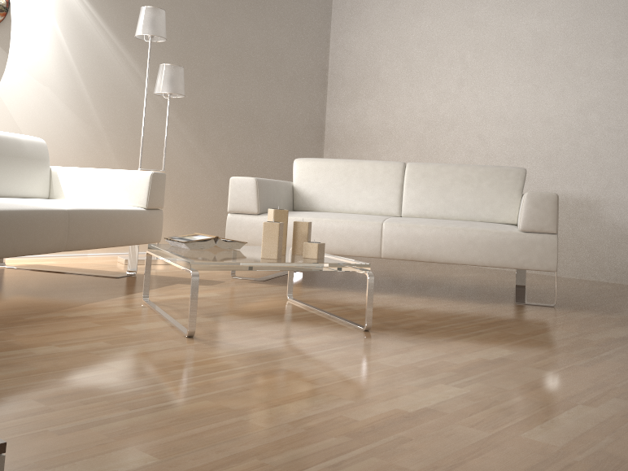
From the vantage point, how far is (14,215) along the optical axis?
2860 millimetres

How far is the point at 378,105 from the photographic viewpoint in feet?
21.0

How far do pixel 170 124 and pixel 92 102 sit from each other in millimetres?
682

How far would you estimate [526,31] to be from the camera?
544 cm

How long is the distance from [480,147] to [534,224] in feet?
7.49

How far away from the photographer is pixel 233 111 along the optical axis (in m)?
5.90

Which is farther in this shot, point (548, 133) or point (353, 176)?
point (548, 133)

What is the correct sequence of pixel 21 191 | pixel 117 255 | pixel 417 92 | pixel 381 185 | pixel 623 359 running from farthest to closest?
pixel 417 92
pixel 117 255
pixel 381 185
pixel 21 191
pixel 623 359

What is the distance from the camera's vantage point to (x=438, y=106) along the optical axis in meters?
5.98

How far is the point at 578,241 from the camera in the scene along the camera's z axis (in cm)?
523

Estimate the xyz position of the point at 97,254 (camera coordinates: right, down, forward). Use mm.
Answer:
(-1504, 121, 5073)

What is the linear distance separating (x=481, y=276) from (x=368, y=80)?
234 centimetres

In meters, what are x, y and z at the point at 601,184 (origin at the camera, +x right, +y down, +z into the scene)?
(2.08, -0.37, 5.11)

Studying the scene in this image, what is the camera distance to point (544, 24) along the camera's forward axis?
5340 mm

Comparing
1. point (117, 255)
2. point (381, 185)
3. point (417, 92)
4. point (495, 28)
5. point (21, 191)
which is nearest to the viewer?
point (21, 191)

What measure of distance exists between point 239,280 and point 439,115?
2.70 m

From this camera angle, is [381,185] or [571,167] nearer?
[381,185]

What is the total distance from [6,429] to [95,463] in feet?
0.89

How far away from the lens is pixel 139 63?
517 centimetres

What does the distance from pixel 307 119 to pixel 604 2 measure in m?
2.80

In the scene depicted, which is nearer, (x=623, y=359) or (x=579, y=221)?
(x=623, y=359)

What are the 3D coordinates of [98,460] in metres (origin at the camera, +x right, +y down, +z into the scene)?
(-0.39, 0.40, 1.37)

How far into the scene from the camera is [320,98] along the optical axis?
6726mm
